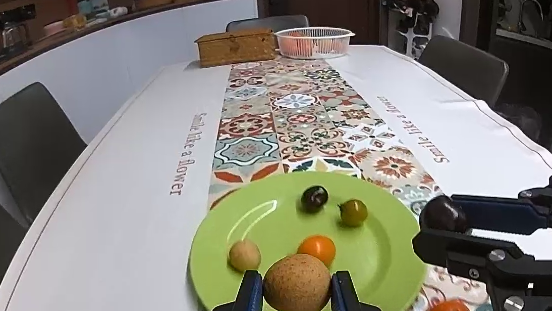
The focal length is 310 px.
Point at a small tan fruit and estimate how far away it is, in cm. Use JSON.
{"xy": [244, 255], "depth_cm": 26.8}
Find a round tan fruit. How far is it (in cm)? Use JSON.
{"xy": [297, 284], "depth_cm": 11.7}
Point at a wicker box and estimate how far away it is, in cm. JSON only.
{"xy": [235, 47], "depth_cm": 91.7}
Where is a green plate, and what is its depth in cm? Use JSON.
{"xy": [371, 262], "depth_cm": 28.1}
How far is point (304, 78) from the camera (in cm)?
75.8
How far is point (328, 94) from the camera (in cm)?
65.0
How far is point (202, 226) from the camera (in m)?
0.31
